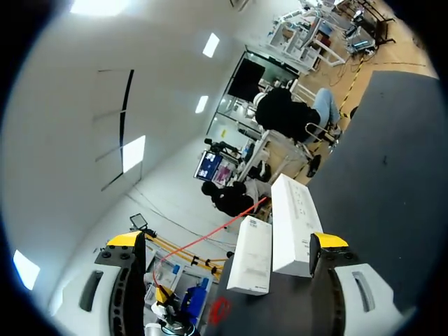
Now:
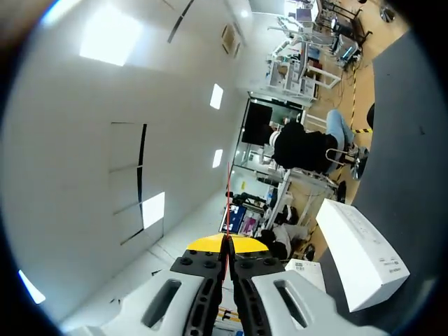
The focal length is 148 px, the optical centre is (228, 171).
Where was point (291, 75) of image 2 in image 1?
[295, 41]
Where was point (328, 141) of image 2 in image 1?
[312, 115]
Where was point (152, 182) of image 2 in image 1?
[134, 127]
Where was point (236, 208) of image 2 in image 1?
[213, 156]
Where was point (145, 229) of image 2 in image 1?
[125, 173]
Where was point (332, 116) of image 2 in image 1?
[322, 94]
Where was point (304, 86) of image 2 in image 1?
[306, 55]
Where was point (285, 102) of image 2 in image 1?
[282, 63]
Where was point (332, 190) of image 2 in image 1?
[306, 160]
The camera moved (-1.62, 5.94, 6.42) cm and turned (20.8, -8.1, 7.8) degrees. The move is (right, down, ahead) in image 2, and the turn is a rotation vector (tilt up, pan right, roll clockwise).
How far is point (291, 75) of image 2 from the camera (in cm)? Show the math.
In image 1: (295, 41)
Lens distortion: too large to triangulate
Depth: about 333.5 cm
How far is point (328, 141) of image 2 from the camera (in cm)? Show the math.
In image 1: (312, 115)
Lens distortion: too large to triangulate
Depth: about 101.7 cm
